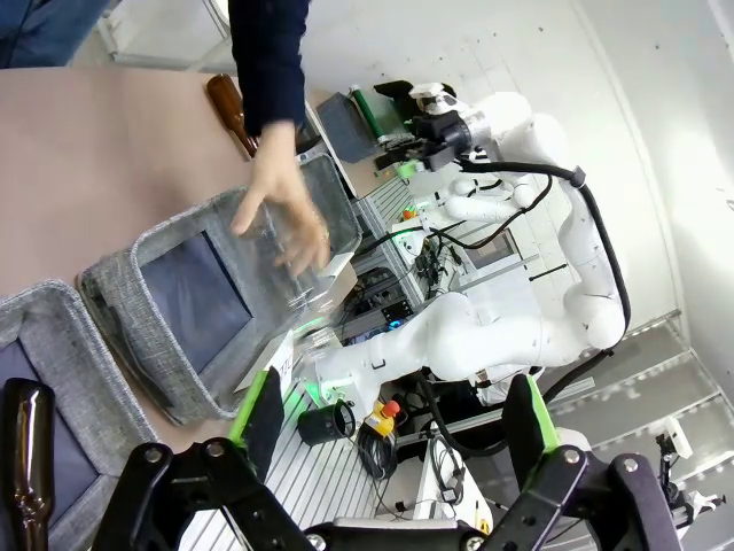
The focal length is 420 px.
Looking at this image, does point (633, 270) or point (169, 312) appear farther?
point (633, 270)

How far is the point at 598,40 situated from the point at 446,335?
119.65 inches

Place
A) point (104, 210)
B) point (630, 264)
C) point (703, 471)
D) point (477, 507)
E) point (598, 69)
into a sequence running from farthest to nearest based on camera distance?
point (630, 264)
point (598, 69)
point (703, 471)
point (477, 507)
point (104, 210)

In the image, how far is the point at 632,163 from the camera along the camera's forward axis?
2754 mm

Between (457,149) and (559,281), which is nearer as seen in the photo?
(457,149)

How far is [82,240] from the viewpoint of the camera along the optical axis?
41.7 centimetres

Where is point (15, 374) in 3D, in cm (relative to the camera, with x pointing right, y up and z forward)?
(-33.3, -8.8, 28.6)

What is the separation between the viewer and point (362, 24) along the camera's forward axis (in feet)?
9.794

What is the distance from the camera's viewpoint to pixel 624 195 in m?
2.873

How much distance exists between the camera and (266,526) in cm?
7.5

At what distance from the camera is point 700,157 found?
1.892 m

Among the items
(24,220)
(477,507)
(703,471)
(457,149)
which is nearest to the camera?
(24,220)

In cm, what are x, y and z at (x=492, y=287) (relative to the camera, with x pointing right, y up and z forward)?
(59.3, -2.8, 190.8)

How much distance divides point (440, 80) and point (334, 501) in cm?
307.8

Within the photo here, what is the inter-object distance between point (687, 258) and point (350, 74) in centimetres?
312.5

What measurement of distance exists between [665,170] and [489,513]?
8.627 ft

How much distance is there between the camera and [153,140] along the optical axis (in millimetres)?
581

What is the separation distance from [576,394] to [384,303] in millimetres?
2099

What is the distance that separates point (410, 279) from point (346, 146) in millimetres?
712

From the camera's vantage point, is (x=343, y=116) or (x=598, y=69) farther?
(x=598, y=69)

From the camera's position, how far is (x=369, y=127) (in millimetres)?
1937

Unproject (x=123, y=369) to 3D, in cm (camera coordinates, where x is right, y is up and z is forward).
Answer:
(-27.8, -10.0, 41.3)

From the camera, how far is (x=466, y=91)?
2992 millimetres
